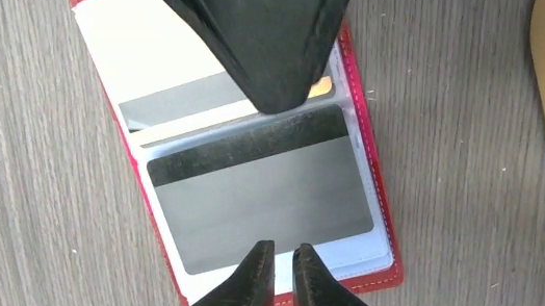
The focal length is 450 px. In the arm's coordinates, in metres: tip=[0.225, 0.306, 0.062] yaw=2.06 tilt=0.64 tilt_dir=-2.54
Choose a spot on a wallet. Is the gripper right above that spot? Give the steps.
Wallet: at (251, 176)
Going straight down, the gripper lands at: (290, 218)
Error right in the image: about -0.017 m
Error up in the image: about 0.018 m
Image right, in the arm's axes = (cos(yaw), sin(yaw)) = (cos(2.06), sin(2.06)) = (-0.470, 0.883)
Image up, in the arm's axes = (-sin(yaw), cos(yaw)) = (-0.883, -0.470)
Move = error right * image right + error up * image up = -0.017 * (-0.470, 0.883) + 0.018 * (-0.883, -0.470) = (-0.008, -0.023) m
New position = tip + move = (0.225, 0.306) + (-0.008, -0.023) = (0.217, 0.283) m
Length of the move = sqrt((-0.008)^2 + (-0.023)^2) = 0.024 m
Lined up (within 0.02 m)? 0.024 >= 0.02, so no
